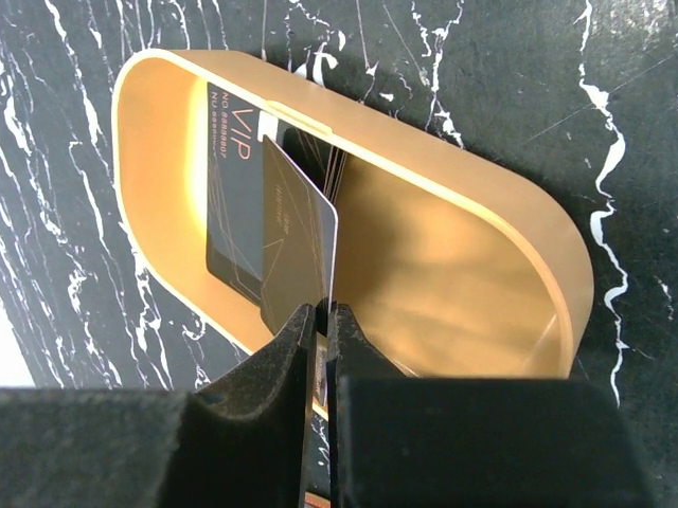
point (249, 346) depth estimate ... 19 cm
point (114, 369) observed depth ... 41 cm
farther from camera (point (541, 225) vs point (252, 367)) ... point (541, 225)
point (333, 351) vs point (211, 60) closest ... point (333, 351)
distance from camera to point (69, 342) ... 46 cm
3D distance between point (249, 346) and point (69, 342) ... 37 cm
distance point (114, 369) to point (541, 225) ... 40 cm
